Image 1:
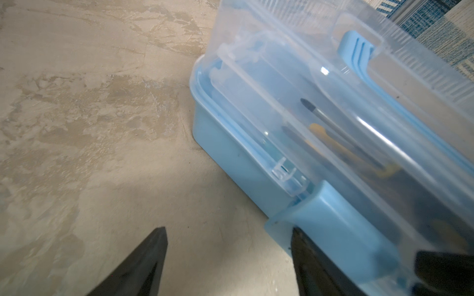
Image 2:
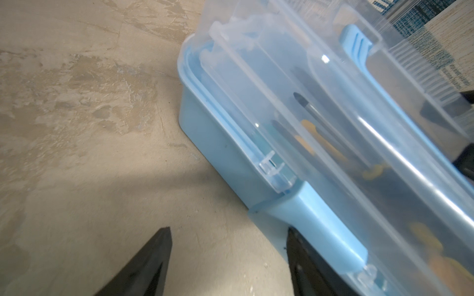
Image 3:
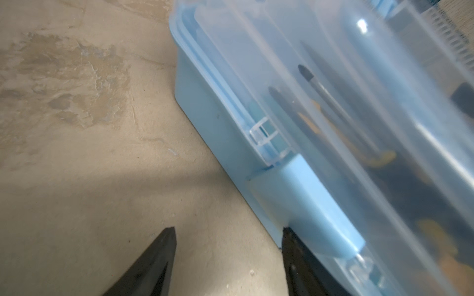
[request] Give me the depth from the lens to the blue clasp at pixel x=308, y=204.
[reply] about 7.6 centimetres
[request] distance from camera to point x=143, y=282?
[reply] about 6.3 centimetres
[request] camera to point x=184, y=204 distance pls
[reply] about 13.4 centimetres
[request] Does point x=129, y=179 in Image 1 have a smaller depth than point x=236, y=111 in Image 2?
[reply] no
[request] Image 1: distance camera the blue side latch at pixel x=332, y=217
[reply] about 8.3 centimetres
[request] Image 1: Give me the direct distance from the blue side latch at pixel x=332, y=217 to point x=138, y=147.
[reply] about 16.3 centimetres
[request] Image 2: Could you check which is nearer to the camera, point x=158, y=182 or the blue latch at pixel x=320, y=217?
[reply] the blue latch at pixel x=320, y=217
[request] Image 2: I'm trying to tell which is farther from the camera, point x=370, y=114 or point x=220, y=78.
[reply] point x=220, y=78
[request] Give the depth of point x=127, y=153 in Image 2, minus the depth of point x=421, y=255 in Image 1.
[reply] 7.2 centimetres
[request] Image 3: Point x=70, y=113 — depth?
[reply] about 12.7 centimetres
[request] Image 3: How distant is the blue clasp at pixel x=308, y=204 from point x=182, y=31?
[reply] about 10.5 centimetres
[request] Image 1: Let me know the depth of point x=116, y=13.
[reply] about 23.4 centimetres
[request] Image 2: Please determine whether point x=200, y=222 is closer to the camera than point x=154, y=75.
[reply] yes
